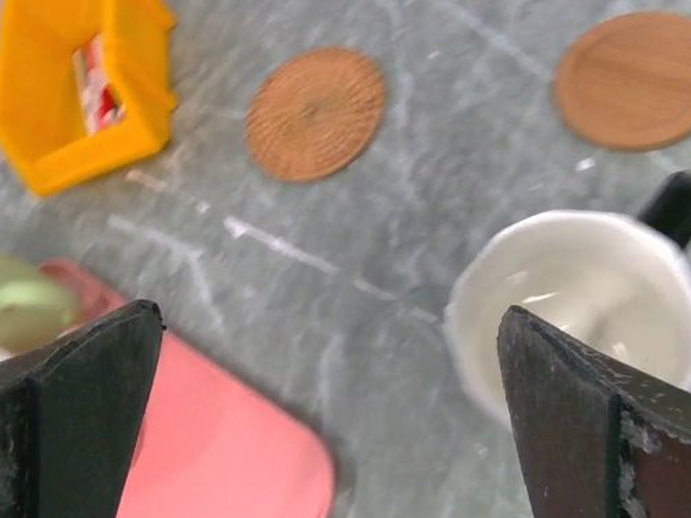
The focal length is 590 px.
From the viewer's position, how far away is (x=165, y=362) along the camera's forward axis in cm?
39.6

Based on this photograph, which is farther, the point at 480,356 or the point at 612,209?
the point at 612,209

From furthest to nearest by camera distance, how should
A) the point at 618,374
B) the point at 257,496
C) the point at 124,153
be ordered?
the point at 124,153, the point at 257,496, the point at 618,374

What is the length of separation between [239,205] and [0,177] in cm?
27.0

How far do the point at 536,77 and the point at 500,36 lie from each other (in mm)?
42

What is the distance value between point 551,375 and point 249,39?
42.8cm

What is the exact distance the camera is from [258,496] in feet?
1.118

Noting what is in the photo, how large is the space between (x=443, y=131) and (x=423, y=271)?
0.306 feet

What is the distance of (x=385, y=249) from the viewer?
14.33 inches

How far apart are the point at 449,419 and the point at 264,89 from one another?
271mm

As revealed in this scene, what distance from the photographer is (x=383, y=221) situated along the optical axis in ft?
1.216

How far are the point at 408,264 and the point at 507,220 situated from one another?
6.3 centimetres

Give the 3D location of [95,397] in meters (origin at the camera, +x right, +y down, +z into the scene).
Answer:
(-0.047, 0.026, 0.113)

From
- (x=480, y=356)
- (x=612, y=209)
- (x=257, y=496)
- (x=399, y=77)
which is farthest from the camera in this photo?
(x=399, y=77)

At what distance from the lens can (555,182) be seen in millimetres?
336

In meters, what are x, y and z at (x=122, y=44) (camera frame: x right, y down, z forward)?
(-0.160, -0.154, 0.422)

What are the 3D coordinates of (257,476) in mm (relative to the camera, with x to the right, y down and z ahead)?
(-51, 125, 345)

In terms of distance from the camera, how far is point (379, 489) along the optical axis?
319 mm

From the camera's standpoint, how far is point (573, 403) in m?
0.099

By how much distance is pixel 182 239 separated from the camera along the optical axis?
43.0cm

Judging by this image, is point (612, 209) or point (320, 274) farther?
point (320, 274)

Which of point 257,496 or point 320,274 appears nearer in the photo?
point 257,496

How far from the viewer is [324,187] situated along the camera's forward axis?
15.58 inches
